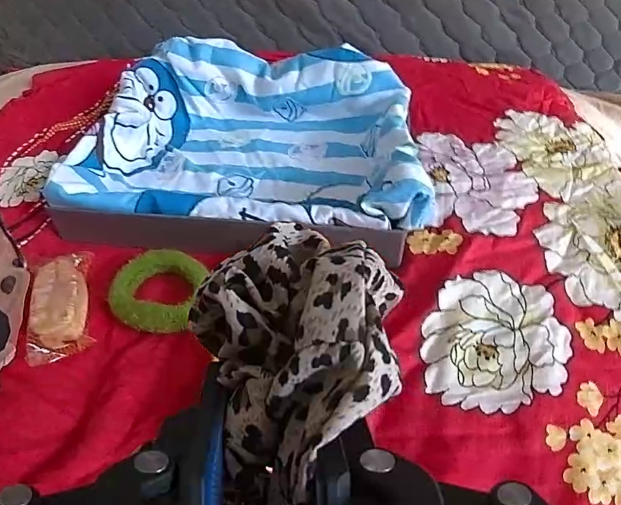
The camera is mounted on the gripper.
<question>I'd like to know which is nearer the camera: point <485, 29> or point <291, 114>.</question>
<answer>point <291, 114></answer>
<question>Need to know how much deeper point <528, 113> is than point <25, 455>. [centimeters] Digits only.</question>
<answer>25.4</answer>
<question>point <153, 88> or point <269, 402> nearer to camera</question>
<answer>point <269, 402></answer>
<question>how far away is point <356, 3> from the camera in this shot
[centimeters] Digits only.</question>
<answer>63.4</answer>
